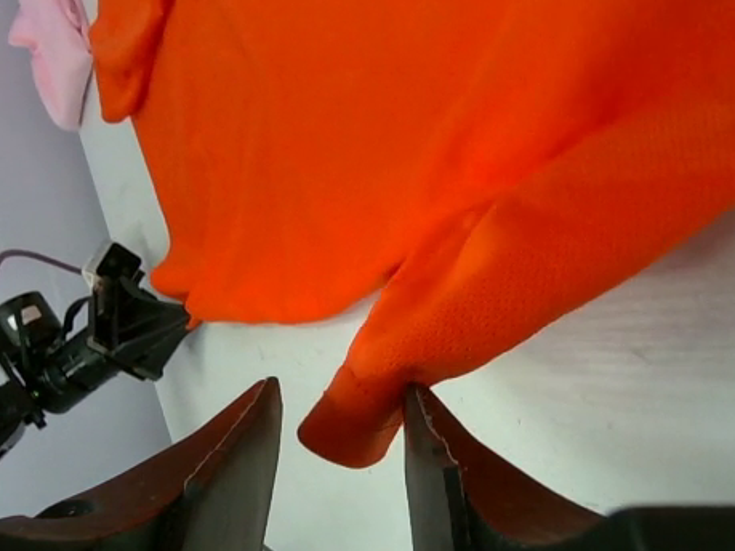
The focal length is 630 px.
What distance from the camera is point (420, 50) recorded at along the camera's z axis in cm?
24.2

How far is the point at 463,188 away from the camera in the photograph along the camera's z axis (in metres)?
0.229

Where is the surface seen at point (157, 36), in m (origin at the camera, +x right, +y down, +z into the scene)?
(-0.155, -0.176, 0.474)

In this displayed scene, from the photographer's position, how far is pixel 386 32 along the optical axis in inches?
10.09

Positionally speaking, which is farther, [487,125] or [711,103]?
[487,125]

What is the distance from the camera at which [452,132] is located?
0.226 m

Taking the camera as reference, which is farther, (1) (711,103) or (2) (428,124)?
(2) (428,124)

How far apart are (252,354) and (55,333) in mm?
266

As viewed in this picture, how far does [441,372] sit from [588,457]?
0.103 m

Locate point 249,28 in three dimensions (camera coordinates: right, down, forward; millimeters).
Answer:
(-65, -135, 353)

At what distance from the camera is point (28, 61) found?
0.852 meters

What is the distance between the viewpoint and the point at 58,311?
85.1 cm

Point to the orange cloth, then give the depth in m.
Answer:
(361,418), 0.151 m

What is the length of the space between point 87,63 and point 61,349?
30.6cm

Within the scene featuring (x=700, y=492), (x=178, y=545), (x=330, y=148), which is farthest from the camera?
(x=330, y=148)

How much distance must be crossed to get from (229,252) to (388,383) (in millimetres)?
318

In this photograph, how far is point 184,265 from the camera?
1.779 feet

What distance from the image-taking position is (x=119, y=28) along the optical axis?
51.0cm
